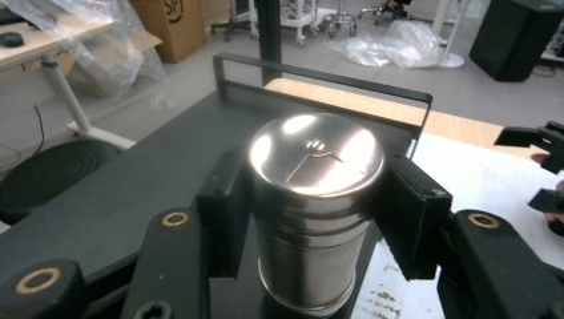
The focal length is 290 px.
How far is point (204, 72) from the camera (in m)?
2.155
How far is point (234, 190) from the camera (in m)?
0.074
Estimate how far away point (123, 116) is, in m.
1.718
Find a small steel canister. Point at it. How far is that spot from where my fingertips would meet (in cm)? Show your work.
Where the fingertips would meet: pixel (307, 179), depth ≈ 11.4 cm
Small steel canister: pixel (315, 154), depth ≈ 7.3 cm
Forward = object depth - fingertip depth = 7.3 - 11.4 = -4.1 cm
Right of the fingertips ≈ -0.1 cm
Down from the fingertips ≈ -0.9 cm
Distance = sqrt(forward^2 + right^2 + down^2) = sqrt((-4.1)^2 + (-0.1)^2 + (-0.9)^2) = 4.2 cm
